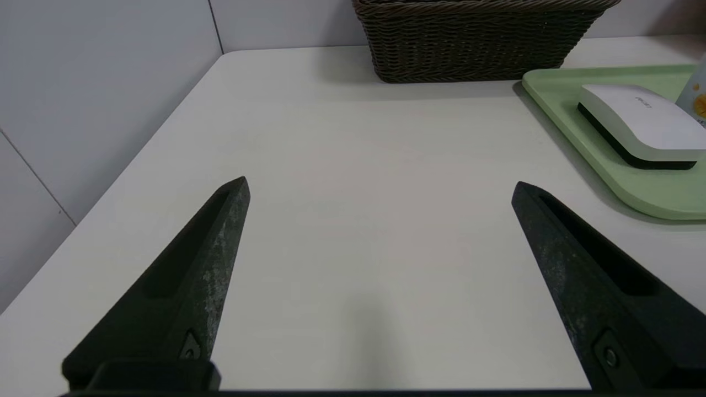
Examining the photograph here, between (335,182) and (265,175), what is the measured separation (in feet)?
0.213

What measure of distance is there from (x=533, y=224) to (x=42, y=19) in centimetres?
36.3

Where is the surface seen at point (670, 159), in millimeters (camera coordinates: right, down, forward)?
(260, -34, 287)

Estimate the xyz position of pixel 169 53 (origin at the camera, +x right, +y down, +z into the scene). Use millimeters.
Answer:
(-231, -187, 446)

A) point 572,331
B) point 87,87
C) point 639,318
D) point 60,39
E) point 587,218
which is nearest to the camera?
point 639,318

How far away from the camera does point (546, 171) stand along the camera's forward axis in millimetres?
308

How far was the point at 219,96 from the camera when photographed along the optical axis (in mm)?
458

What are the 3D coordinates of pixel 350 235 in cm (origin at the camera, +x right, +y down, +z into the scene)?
(-0.1, 2.5, 25.8)

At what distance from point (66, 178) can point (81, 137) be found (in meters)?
0.041

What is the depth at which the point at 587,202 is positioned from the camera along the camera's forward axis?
275mm

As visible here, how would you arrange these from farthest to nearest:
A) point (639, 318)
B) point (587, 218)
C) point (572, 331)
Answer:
1. point (587, 218)
2. point (572, 331)
3. point (639, 318)

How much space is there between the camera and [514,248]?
24.2 centimetres

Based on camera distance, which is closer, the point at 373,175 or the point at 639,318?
the point at 639,318

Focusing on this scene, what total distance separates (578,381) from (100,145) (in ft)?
1.330

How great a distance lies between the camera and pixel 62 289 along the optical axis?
0.231 meters

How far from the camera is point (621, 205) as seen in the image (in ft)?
0.885

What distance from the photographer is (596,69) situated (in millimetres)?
440

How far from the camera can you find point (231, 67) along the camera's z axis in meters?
0.539

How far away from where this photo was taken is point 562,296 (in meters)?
0.094

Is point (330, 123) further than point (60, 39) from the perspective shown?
Yes

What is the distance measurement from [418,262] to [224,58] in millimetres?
499

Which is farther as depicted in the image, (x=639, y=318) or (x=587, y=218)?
(x=587, y=218)

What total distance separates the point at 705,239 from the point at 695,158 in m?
0.084
